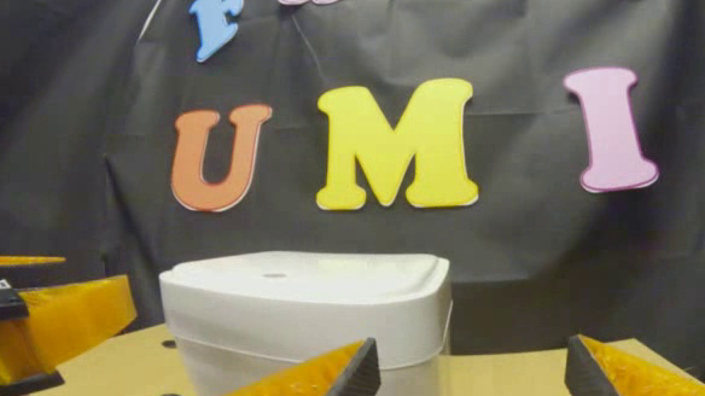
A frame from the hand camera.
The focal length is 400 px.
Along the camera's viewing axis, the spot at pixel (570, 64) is 66.3 cm out.
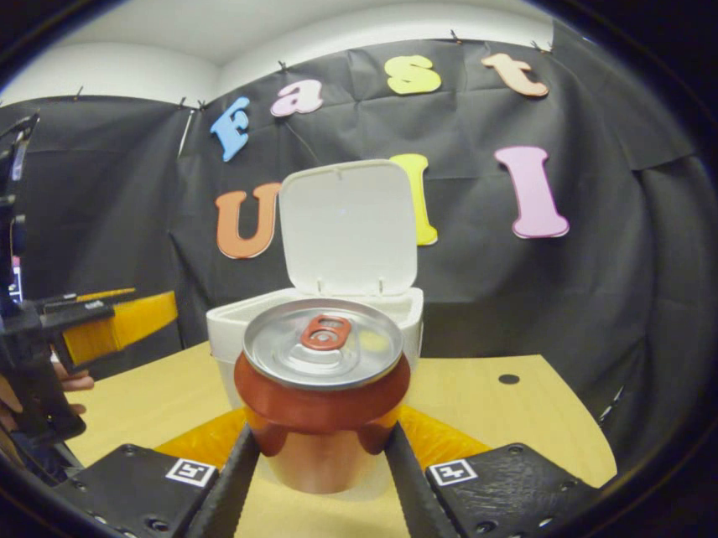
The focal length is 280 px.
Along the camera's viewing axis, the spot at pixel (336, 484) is 8.9 cm out.
